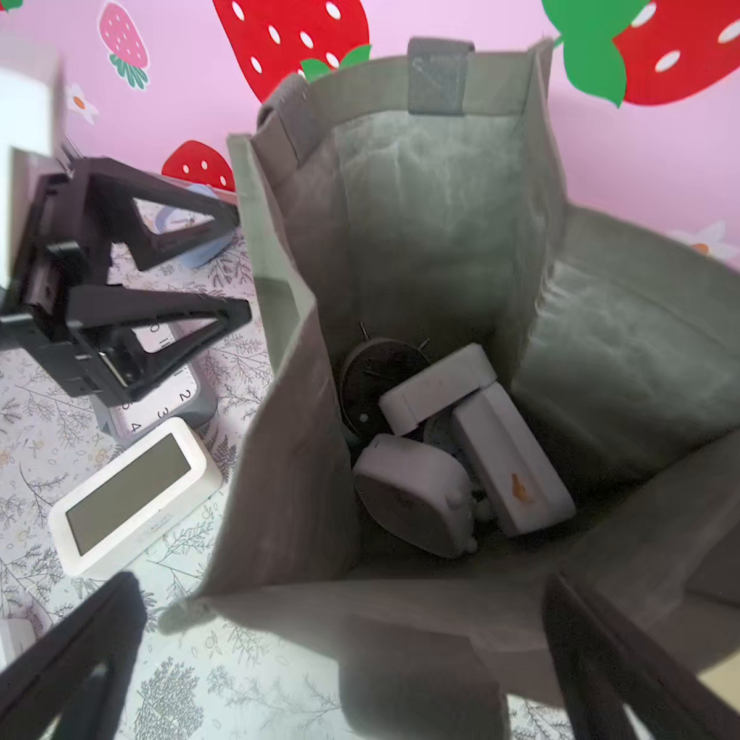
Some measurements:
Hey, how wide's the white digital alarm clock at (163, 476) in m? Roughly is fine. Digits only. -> 0.08
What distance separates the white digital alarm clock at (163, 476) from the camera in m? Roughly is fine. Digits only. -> 0.38
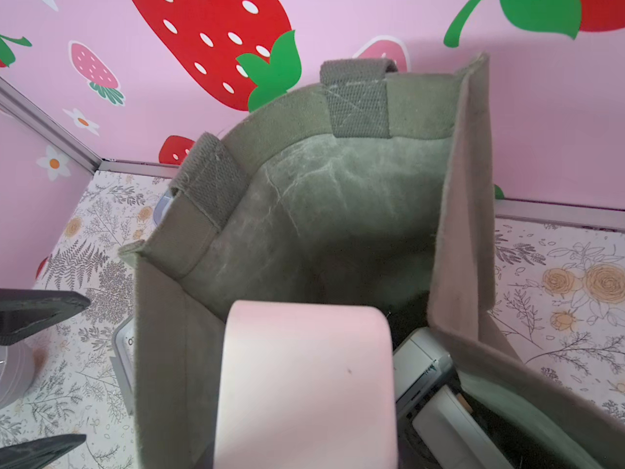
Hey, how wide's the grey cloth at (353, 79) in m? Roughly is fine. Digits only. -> 0.03
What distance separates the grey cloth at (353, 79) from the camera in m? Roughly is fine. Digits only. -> 0.15
